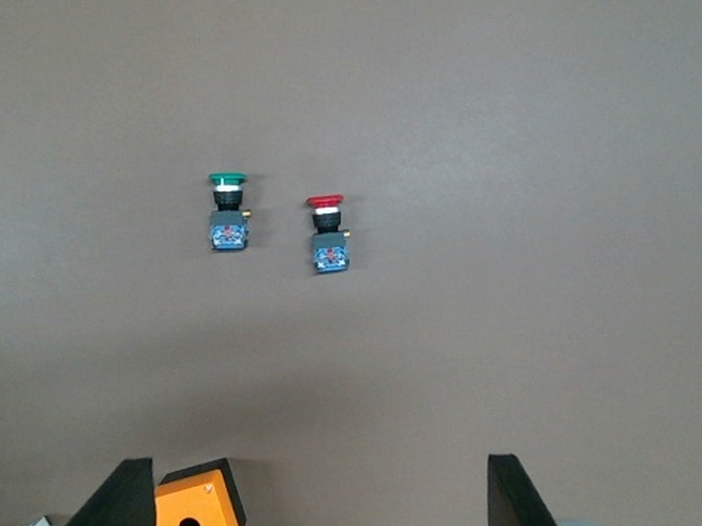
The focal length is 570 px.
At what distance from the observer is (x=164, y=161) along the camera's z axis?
1.970 feet

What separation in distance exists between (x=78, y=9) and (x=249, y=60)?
0.19 meters

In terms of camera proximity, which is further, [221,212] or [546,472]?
[546,472]

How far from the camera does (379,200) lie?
1.969 ft

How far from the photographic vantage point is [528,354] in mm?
609

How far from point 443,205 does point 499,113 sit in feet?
0.37

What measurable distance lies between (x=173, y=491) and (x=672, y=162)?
0.62m

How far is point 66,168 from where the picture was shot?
603 mm

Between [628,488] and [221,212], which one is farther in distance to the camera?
[628,488]

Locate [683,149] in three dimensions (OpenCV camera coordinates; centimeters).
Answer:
(35.3, -12.1, 59.1)

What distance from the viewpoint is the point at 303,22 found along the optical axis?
23.16 inches

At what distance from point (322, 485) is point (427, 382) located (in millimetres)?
164

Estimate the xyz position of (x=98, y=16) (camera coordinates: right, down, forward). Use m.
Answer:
(-0.264, -0.258, 0.591)

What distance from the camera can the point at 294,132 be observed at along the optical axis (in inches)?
23.48

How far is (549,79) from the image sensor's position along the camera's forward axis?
588 mm

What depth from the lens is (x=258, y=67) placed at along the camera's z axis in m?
0.59

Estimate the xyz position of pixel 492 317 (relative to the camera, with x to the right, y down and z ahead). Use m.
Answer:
(0.152, 0.059, 0.607)

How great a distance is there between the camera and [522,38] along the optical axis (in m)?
0.59

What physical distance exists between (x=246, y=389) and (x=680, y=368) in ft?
1.55

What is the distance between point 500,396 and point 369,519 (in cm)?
19.9
